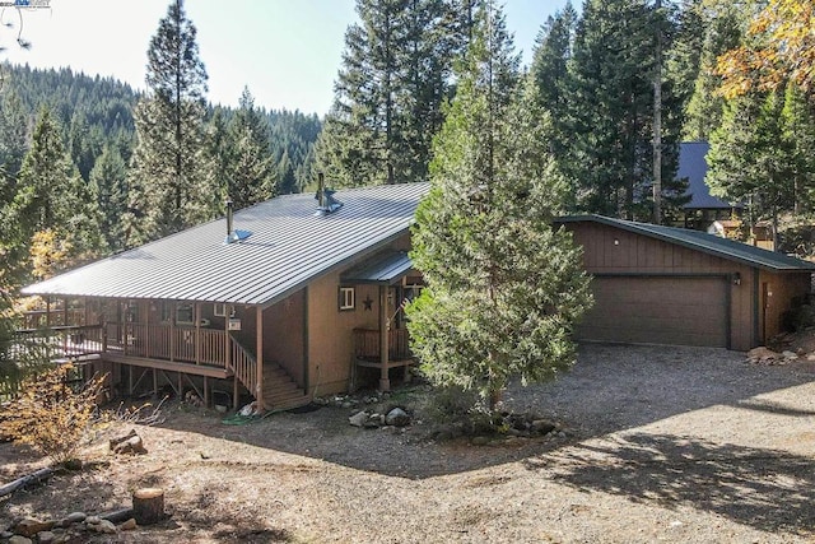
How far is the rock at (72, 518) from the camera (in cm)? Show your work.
Edge pixels: (61, 522), (87, 515)
Real size ≈ 29.8 cm
Apparent size = √((87 - 61)² + (522 - 515)²) = 27 px
Focal length ≈ 640 px
Distance from the camera = focal length × real size / apparent size = 640 × 29.8 / 27 = 706.4 cm
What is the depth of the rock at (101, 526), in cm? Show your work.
Edge pixels: (86, 524), (116, 528)
Real size ≈ 31.4 cm
Apparent size = √((116 - 86)² + (528 - 524)²) = 30 px
Distance from the camera = focal length × real size / apparent size = 640 × 31.4 / 30 = 669.9 cm
